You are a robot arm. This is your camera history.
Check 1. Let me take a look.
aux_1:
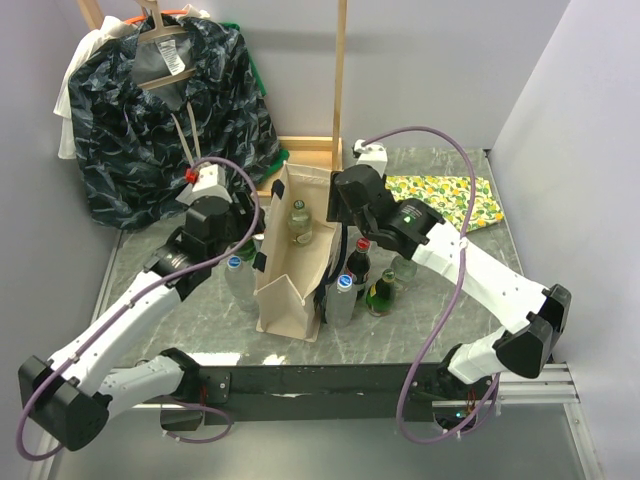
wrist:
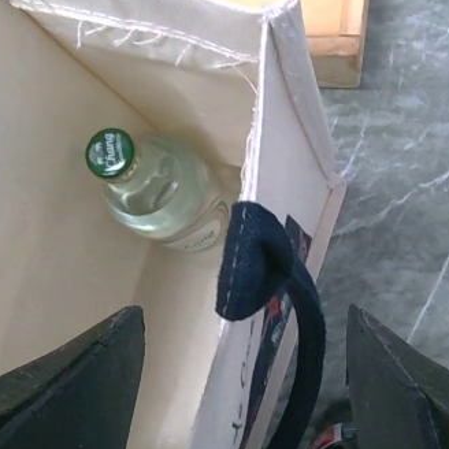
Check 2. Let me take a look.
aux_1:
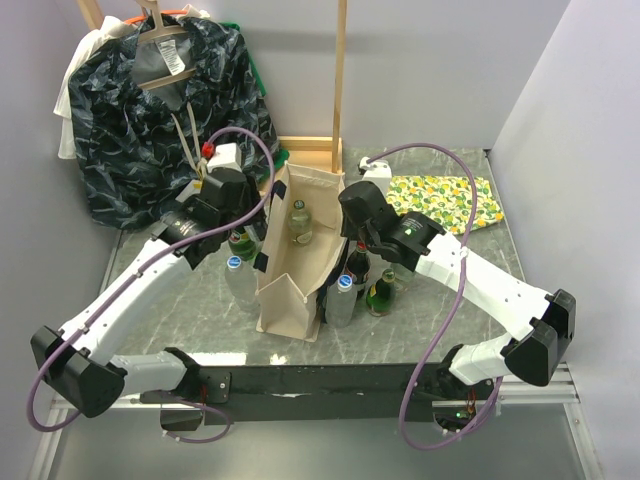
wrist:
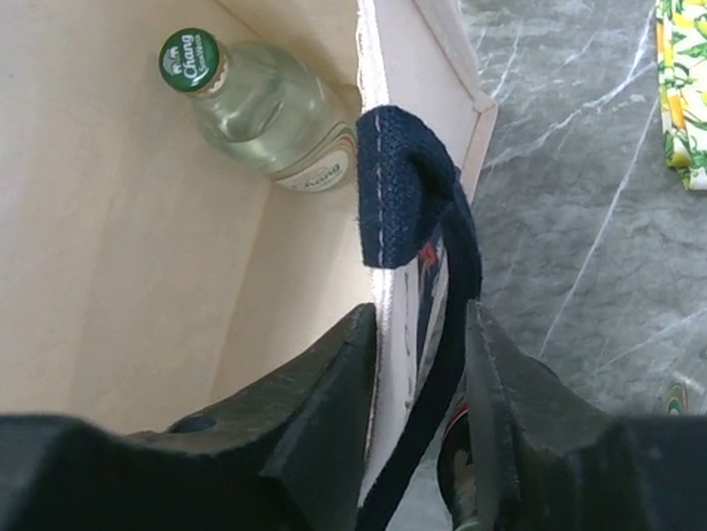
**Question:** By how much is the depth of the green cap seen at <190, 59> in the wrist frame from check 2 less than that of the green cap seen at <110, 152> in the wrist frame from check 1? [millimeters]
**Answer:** 37

